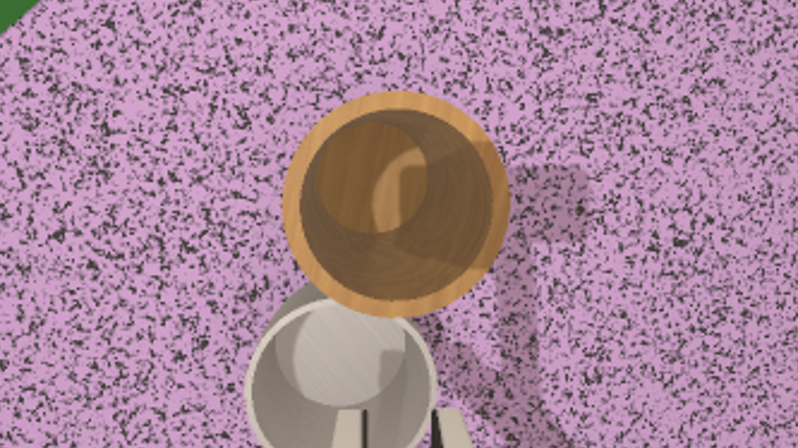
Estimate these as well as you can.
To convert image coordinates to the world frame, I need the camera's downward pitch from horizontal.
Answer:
Roughly 79 degrees
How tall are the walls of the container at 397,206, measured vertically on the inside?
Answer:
Roughly 8.4 cm
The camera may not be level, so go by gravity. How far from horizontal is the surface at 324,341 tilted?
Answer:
Roughly 0 degrees
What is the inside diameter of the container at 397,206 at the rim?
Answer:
Roughly 4.4 cm
